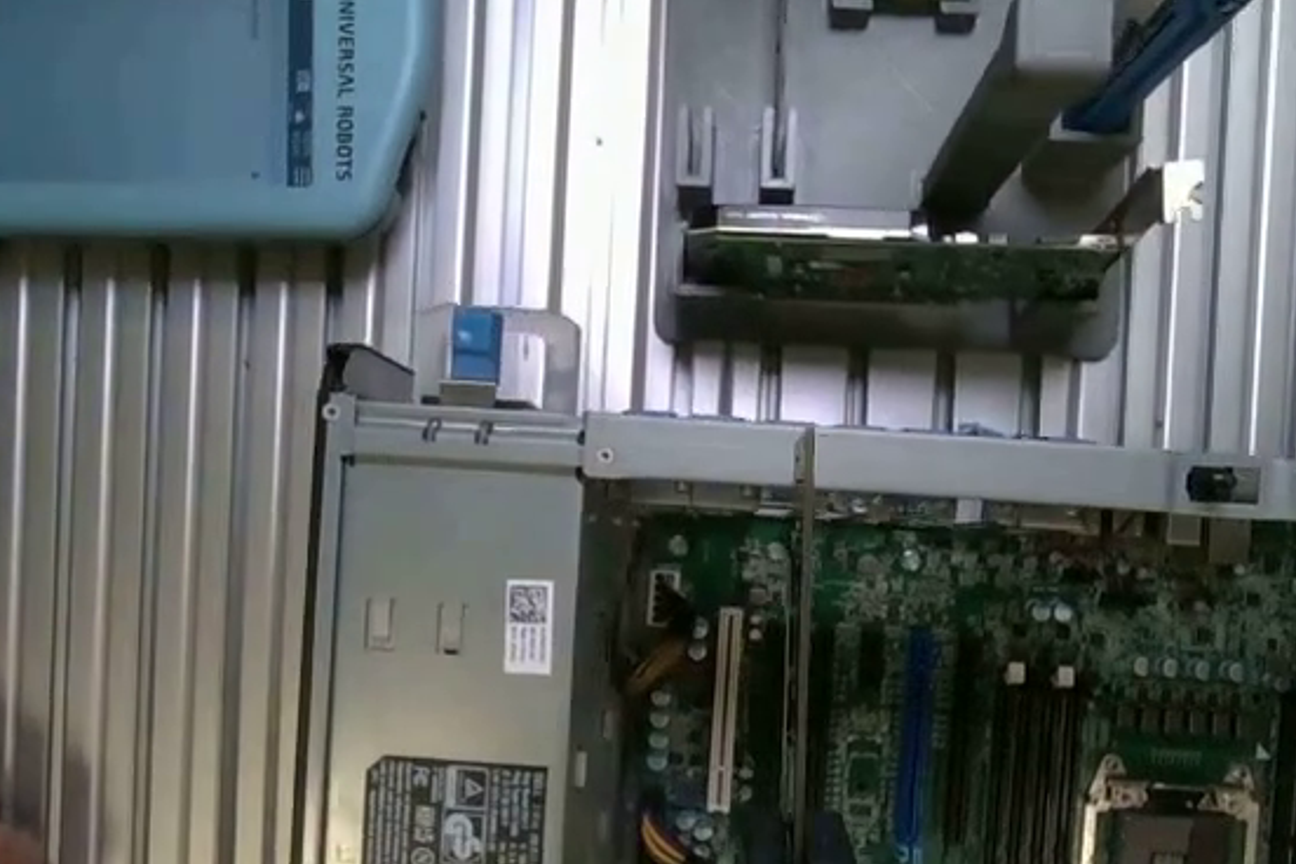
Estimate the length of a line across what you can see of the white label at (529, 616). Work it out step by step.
True size: about 2.5 cm
Edge pixels: (529, 581), (529, 672)
Apparent size = 672 - 581 = 91 px
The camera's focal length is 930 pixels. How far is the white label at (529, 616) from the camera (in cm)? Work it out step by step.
Depth = focal length * true size / apparent size = 930 * 2.5 / 91 = 25.5 cm
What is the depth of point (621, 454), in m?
0.248
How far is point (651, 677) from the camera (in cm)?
33.3
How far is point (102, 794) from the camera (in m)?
0.420
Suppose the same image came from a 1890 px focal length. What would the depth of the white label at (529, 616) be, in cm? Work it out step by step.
Depth = focal length * true size / apparent size = 1890 * 2.5 / 91 = 51.9 cm
